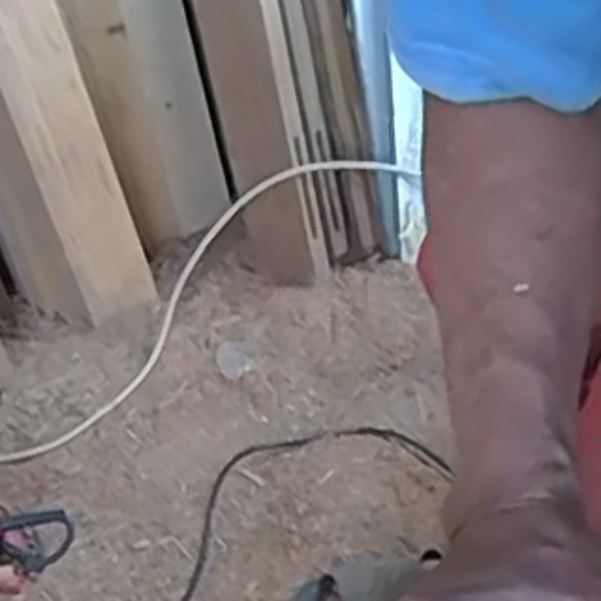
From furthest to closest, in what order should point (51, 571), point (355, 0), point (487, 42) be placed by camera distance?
point (355, 0) → point (51, 571) → point (487, 42)

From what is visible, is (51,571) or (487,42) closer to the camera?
(487,42)

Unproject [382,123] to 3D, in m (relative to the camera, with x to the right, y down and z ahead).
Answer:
(0.112, -0.241, 1.484)

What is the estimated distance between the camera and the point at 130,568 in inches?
46.70

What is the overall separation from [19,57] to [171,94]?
28.4 cm

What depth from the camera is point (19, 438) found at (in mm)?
1331

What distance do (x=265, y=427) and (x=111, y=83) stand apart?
1.778 feet

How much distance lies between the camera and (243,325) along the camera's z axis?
4.833 ft

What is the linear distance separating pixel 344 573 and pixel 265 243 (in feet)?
1.74

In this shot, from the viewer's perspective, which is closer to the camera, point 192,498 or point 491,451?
point 491,451

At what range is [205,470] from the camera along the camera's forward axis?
49.89 inches

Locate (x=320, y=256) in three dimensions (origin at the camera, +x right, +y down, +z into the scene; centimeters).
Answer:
(2.8, -6.2, 152.8)

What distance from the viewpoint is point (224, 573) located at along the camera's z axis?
1197mm

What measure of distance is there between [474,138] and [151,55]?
1.17m

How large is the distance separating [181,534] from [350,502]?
0.692 ft

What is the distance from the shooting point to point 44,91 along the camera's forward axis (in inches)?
54.40

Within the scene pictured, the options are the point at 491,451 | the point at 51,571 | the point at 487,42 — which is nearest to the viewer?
the point at 491,451

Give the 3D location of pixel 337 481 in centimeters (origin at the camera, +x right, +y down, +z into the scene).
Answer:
(4.5, 22.4, 129.7)

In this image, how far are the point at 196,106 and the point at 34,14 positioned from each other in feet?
1.04

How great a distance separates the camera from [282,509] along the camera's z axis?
125.9 cm

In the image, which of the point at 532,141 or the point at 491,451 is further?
the point at 532,141

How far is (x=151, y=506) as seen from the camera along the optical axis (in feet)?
4.06

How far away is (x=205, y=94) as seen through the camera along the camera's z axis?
1.60m
